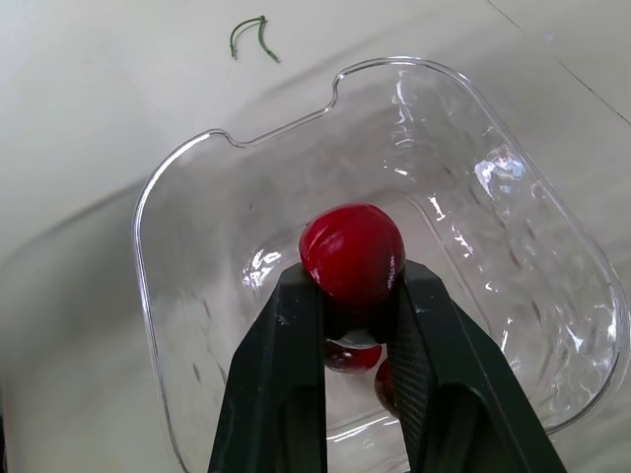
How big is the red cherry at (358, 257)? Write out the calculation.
Physical size ≈ 2.1 cm
Endpoints: (323, 213), (387, 293)
Size in pixels = √((387 - 323)² + (293 - 213)²) = 102 px
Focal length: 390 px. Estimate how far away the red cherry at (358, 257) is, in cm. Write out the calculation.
Depth = focal length × physical size / size in pixels = 390 × 2.1 / 102 = 8.0 cm
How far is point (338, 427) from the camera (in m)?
0.171
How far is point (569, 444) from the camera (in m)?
0.153
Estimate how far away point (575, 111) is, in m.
0.211
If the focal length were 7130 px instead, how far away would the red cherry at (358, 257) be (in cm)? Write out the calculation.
Depth = focal length × physical size / size in pixels = 7130 × 2.1 / 102 = 146.8 cm
